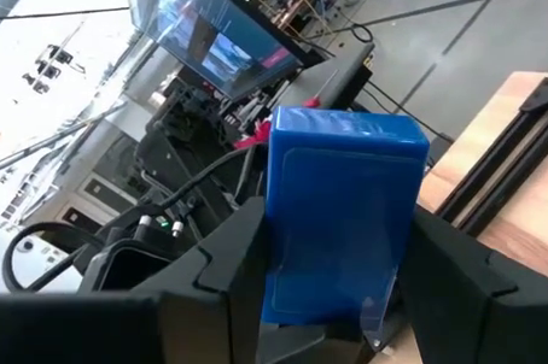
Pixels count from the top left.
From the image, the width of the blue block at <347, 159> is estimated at 33 millimeters.
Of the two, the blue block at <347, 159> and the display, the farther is the display.
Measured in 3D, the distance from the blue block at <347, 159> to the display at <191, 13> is 858 millimeters.
